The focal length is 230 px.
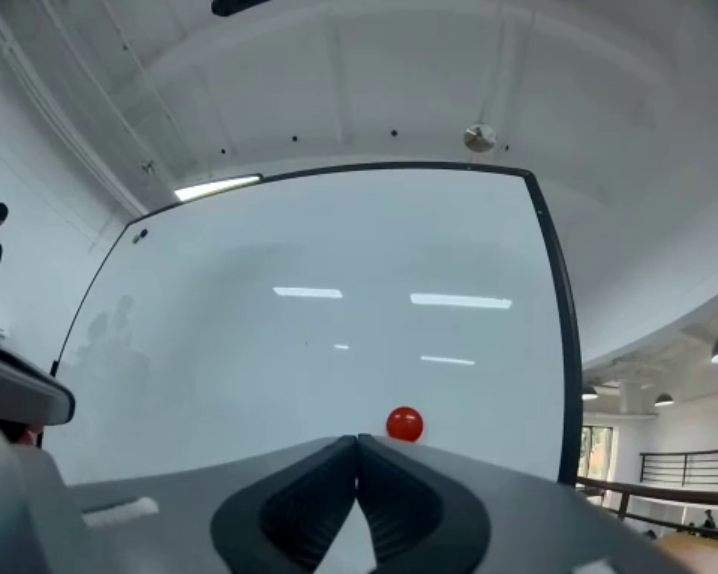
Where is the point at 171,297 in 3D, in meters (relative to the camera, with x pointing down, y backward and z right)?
(0.008, -0.304, -0.301)

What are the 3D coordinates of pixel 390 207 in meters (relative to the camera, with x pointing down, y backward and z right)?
(-0.104, -0.292, 0.041)

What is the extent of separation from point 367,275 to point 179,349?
0.872 ft

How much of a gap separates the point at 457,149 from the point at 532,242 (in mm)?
2191

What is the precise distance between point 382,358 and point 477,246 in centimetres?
16.0

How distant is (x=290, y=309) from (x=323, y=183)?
227 millimetres

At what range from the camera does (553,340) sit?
16.5 centimetres

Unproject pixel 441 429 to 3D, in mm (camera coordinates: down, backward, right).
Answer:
(111, -151, 66)

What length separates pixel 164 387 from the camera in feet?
0.73

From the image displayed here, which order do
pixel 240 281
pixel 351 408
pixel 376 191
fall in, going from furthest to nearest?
pixel 376 191
pixel 240 281
pixel 351 408

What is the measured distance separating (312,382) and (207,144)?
325.8cm

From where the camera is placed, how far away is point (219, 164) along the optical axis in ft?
8.10

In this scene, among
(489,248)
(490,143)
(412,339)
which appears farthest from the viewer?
(490,143)

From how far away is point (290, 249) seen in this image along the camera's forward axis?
11.38 inches

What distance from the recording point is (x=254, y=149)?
7.487 feet

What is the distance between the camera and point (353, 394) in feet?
0.59

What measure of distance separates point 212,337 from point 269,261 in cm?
12.1

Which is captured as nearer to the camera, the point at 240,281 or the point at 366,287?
the point at 366,287

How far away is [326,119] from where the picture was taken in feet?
6.36

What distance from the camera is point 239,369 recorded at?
214 millimetres

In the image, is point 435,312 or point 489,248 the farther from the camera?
point 489,248

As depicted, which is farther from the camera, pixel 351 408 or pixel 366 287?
pixel 366 287

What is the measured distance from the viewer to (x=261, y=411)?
18.6 centimetres
